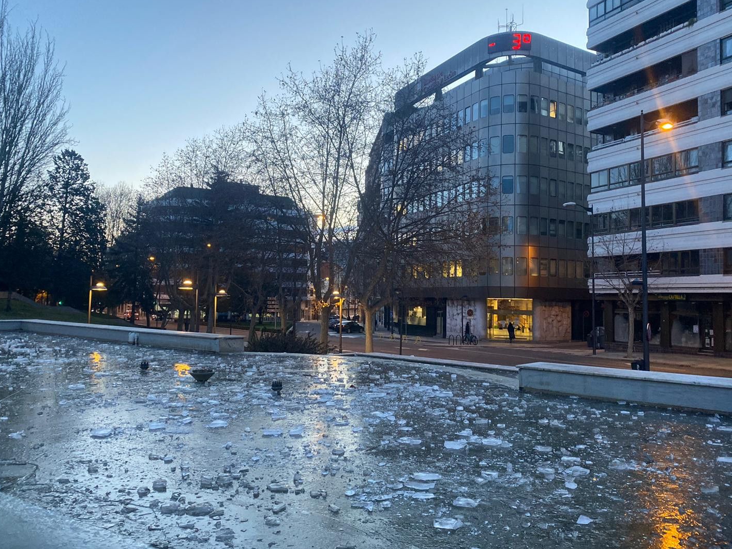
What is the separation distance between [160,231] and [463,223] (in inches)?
907

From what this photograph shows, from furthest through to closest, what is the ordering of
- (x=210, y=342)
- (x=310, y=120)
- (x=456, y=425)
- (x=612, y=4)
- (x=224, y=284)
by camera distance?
(x=224, y=284) → (x=612, y=4) → (x=310, y=120) → (x=210, y=342) → (x=456, y=425)

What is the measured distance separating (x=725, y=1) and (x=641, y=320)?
836 inches

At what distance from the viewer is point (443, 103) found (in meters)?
26.5

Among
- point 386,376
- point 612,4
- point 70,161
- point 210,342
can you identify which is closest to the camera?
point 386,376

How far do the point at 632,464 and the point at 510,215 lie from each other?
47.6 meters

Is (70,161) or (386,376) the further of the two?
(70,161)

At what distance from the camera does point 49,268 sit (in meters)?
51.6

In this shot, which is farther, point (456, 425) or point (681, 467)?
point (456, 425)

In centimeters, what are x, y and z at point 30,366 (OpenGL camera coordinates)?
(-878, -242, -1445)

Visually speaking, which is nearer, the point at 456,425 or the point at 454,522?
the point at 454,522

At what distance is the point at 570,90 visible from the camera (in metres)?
56.3

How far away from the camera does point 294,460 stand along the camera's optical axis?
6.67 meters

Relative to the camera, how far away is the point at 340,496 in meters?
5.56

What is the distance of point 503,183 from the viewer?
173 feet

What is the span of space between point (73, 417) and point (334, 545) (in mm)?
6118

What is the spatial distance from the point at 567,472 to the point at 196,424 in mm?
5243

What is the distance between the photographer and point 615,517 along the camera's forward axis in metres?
5.17

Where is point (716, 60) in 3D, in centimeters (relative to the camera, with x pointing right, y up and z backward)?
(2106, 1290, -3355)

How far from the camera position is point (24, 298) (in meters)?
50.1

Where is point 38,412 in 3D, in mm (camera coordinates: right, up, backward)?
(-5342, -2256, -9006)

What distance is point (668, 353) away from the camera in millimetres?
37582

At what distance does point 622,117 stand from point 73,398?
40304 millimetres
